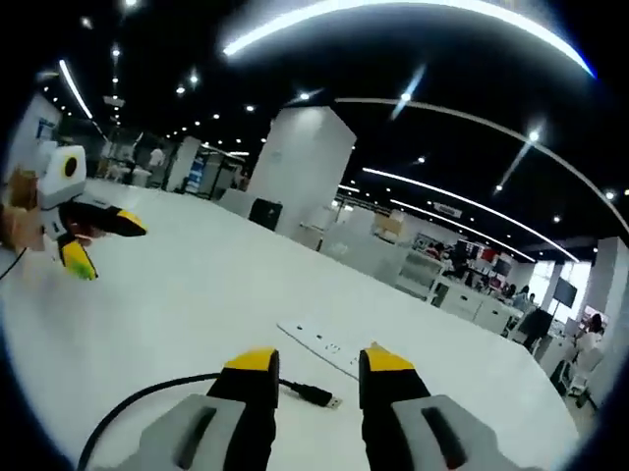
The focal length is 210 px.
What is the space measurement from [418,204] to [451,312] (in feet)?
12.903

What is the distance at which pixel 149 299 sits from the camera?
0.221 m

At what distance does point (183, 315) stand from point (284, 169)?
2874mm

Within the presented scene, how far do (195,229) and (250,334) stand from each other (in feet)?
1.792

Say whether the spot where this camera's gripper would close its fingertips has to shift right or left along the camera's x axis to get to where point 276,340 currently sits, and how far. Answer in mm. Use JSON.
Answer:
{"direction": "left", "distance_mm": 68}

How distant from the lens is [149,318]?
19.0 centimetres

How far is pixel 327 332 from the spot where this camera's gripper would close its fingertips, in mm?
222

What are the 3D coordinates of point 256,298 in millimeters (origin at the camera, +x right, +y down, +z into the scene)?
(-113, 93, 366)

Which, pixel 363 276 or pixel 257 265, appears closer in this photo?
pixel 257 265

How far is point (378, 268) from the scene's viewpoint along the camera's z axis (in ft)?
3.555

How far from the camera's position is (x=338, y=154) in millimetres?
3123

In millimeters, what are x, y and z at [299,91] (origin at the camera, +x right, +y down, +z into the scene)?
(-299, -2615, 2745)

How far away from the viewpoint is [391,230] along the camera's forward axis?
117.28 inches

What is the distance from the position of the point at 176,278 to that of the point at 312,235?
3.070 m

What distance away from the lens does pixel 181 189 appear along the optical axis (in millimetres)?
5850

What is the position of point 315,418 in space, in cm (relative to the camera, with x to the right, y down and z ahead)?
(-0.1, 16.8, 15.4)

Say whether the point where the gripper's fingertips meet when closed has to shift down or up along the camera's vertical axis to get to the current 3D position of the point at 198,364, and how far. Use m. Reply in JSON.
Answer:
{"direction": "down", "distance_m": 0.067}

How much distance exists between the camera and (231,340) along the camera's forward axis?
0.230 m

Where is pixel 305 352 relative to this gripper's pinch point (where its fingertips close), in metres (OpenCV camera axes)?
(-0.028, 0.089, 0.135)

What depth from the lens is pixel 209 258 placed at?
46.1 cm

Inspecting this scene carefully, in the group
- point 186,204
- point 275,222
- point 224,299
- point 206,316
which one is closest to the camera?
point 206,316

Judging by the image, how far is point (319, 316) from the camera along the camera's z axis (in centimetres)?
38.4

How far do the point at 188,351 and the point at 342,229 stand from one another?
96.3cm

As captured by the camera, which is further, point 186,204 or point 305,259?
point 186,204

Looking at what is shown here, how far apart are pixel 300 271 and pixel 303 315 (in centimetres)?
26.0

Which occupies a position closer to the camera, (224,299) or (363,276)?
(224,299)

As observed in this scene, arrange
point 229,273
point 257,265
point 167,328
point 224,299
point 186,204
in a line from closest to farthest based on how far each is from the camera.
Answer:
point 167,328 < point 224,299 < point 229,273 < point 257,265 < point 186,204
